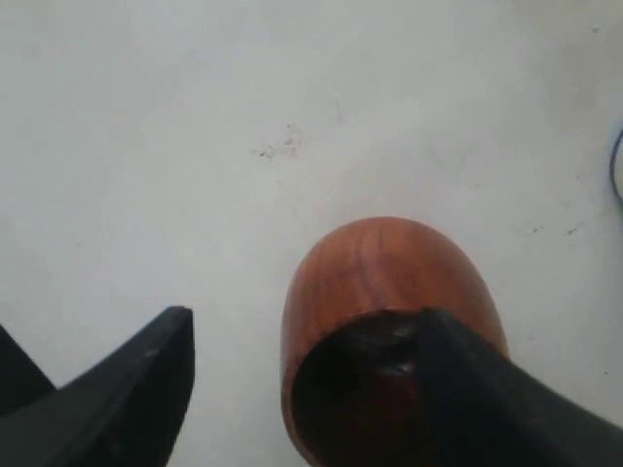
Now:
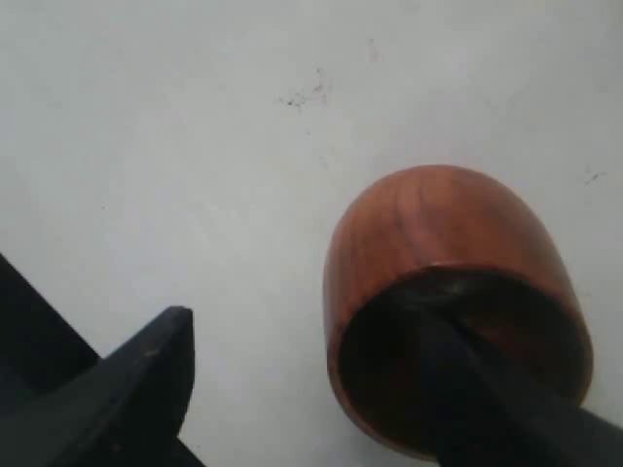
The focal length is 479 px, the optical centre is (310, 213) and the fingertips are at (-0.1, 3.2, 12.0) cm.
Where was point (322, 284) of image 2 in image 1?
[283, 318]
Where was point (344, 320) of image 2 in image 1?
[302, 352]
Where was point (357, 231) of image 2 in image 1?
[321, 270]
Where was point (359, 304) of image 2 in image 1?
[318, 338]
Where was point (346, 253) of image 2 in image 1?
[308, 290]
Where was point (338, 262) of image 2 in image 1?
[300, 297]
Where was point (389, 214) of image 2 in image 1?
[352, 258]
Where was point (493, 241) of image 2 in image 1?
[440, 290]
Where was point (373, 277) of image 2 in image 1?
[333, 315]
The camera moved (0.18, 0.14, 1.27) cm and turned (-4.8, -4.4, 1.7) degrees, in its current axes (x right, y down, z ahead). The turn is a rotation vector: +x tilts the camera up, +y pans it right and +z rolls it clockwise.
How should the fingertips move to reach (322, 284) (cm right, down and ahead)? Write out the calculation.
Same point in image 1: (283, 318)
Lens distortion: small
With the camera's turn undone = (283, 318) rotated by (4.8, 4.4, -1.7) degrees = (322, 277)
Shift in y = 277 − 284 = -7 px, too small to triangulate
Estimated depth ≈ 16.2 cm
Right of the camera = (x − centre x) × depth ÷ focal length = (322 − 310) × 16.2 ÷ 479 = 0.4 cm
Down from the camera = (y − centre y) × depth ÷ focal length = (284 − 213) × 16.2 ÷ 479 = 2.4 cm
From the fingertips = (right, down, depth) − fingertips = (0.4, 2.4, 16.2) − (-0.1, 3.2, 12.0) = (0.5, -0.8, 4.2) cm
Between the fingers? no
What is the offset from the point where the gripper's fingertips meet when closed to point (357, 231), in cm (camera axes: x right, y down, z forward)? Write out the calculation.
Same point in image 1: (321, 270)
Lens distortion: small
With the camera's turn undone = (321, 270) rotated by (4.8, 4.4, -1.7) degrees = (359, 229)
Shift in x = 359 − 357 = 2 px, too small to triangulate
Estimated depth ≈ 13.9 cm
Right of the camera = (x − centre x) × depth ÷ focal length = (357 − 310) × 13.9 ÷ 479 = 1.4 cm
Down from the camera = (y − centre y) × depth ÷ focal length = (231 − 213) × 13.9 ÷ 479 = 0.5 cm
From the fingertips = (right, down, depth) − fingertips = (1.4, 0.5, 13.9) − (-0.1, 3.2, 12.0) = (1.5, -2.7, 1.9) cm
Between the fingers? no
